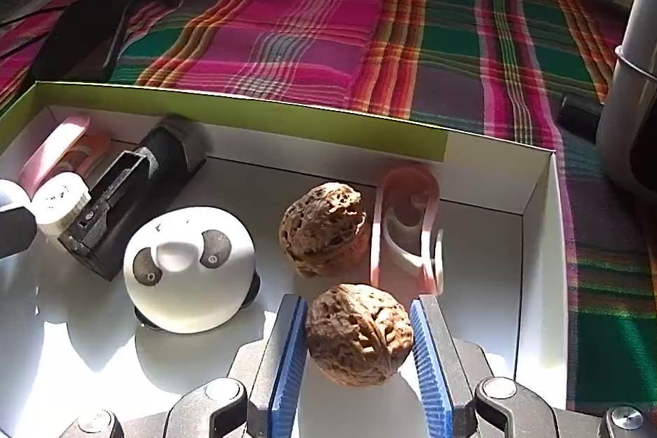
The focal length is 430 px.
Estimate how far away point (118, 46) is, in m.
0.25
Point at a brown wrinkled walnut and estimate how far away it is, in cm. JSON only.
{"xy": [359, 331], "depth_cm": 10.6}
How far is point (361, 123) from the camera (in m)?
0.15
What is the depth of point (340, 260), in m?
0.13
